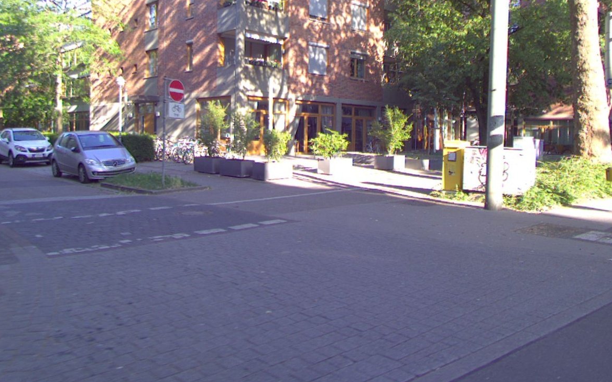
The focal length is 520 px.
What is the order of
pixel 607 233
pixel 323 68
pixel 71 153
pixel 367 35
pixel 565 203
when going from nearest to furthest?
pixel 607 233 < pixel 565 203 < pixel 71 153 < pixel 323 68 < pixel 367 35

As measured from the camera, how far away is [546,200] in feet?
37.8

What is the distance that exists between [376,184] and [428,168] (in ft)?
21.8

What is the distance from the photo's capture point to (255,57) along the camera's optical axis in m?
27.0

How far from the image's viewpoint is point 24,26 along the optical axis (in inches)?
1070

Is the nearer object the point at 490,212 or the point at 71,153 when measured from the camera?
the point at 490,212

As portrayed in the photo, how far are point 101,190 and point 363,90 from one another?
22.0 metres

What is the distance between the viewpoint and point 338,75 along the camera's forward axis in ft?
103

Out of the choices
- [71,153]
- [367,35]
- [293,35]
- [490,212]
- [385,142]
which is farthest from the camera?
[367,35]

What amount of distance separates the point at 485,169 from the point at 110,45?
25407mm

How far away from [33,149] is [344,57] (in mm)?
18496

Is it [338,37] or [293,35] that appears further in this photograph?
[338,37]

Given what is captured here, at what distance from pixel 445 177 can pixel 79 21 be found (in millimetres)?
24220

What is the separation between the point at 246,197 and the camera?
1249 cm

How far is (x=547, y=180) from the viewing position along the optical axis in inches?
483

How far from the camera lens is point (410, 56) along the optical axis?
103ft

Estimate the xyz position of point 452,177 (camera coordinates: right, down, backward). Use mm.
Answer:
(3593, -346, -13281)

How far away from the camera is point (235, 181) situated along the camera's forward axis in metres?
15.7

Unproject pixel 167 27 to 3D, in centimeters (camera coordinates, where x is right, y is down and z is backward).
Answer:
(-850, -965, -3068)

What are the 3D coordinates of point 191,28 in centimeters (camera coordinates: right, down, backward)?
(-659, -899, -2887)

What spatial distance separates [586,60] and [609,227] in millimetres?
6075

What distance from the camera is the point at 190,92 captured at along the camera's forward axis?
29.2 meters

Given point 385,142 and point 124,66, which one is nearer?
point 385,142
